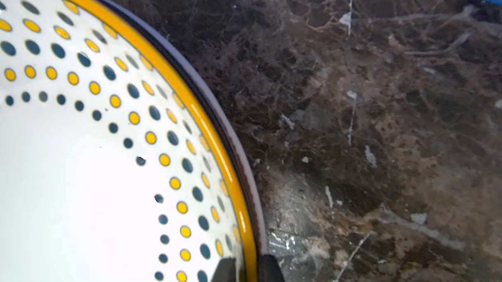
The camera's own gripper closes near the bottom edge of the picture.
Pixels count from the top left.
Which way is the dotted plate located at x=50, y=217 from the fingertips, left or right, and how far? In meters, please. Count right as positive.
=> -0.095
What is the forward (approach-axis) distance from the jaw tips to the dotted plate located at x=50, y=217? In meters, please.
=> 0.039
